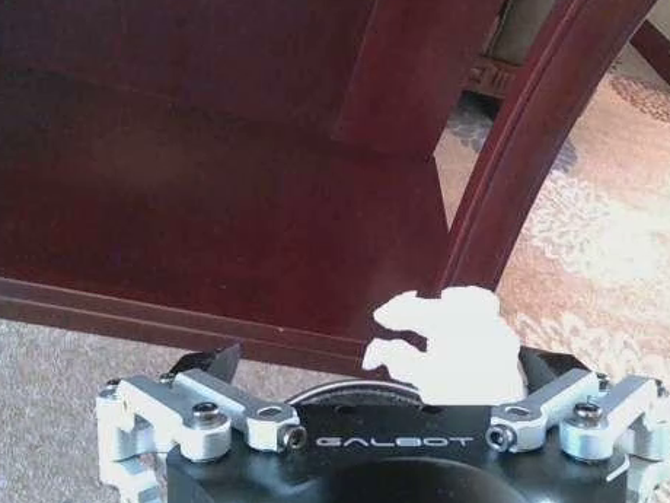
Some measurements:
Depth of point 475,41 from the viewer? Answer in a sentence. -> From the lens, point 475,41 is about 84.9cm away.
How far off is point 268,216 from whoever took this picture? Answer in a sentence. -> Point 268,216 sits 80.4cm from the camera.
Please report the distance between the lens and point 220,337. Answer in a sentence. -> Point 220,337 is at a depth of 68.5cm.
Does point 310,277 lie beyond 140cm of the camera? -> no
